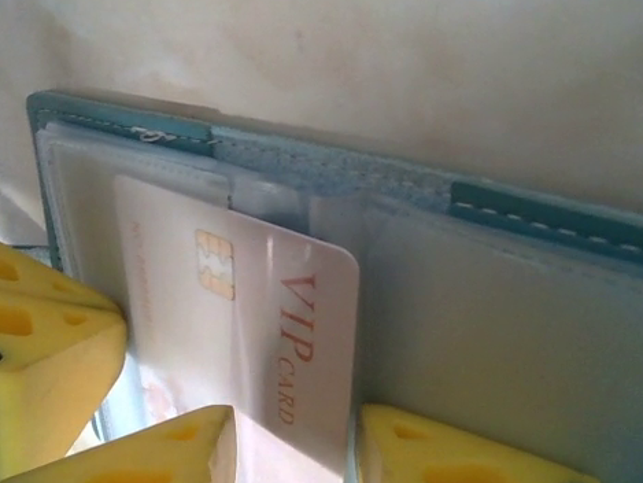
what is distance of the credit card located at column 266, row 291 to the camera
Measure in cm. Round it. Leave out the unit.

8

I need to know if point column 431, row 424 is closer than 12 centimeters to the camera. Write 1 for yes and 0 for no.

1

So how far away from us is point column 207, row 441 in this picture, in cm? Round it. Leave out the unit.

8

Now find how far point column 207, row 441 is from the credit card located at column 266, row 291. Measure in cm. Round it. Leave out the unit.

2

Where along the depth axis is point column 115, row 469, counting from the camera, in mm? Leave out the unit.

69

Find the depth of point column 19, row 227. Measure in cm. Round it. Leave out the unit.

15

